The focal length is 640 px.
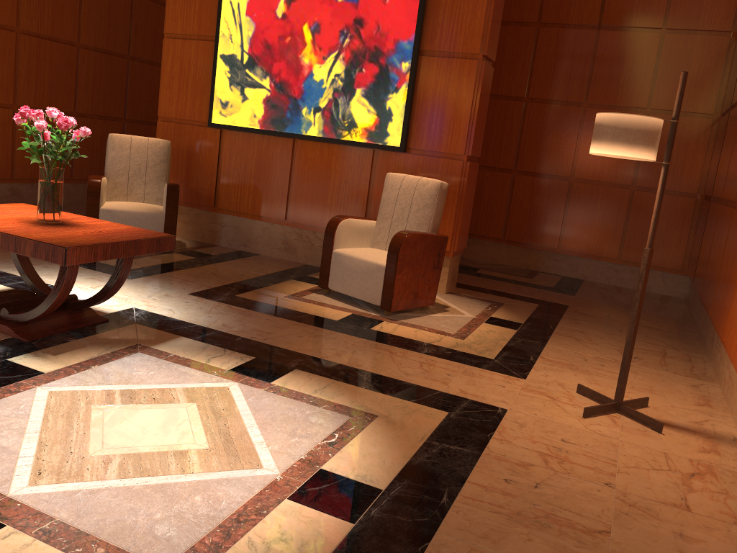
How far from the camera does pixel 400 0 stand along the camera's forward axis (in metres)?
5.20

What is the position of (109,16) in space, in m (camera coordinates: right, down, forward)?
(-3.17, -2.88, 7.83)

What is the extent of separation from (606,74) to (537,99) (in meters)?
0.74

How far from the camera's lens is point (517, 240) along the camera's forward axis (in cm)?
725

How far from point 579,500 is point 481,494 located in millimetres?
364

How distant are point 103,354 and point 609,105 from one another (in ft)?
18.7

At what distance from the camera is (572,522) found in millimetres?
2127

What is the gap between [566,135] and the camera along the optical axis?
6931mm

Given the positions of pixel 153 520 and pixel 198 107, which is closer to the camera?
pixel 153 520

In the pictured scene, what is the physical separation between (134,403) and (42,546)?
925 mm

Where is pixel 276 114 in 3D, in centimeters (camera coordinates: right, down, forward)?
(-83, -123, 575)

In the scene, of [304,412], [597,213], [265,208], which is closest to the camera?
[304,412]

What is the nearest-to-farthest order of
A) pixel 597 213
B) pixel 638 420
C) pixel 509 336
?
1. pixel 638 420
2. pixel 509 336
3. pixel 597 213

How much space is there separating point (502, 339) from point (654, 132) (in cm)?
179

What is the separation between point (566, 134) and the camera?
6.93 metres

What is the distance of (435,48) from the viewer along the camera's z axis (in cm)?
519

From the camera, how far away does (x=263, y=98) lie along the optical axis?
579 centimetres

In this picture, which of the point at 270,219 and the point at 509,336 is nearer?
the point at 509,336

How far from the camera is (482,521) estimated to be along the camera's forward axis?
2.06m

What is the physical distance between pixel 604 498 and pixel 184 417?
1.62 m

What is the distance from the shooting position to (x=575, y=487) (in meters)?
2.36

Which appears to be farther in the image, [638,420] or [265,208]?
[265,208]

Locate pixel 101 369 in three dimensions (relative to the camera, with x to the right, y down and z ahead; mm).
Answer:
(-1207, 536, 2879)
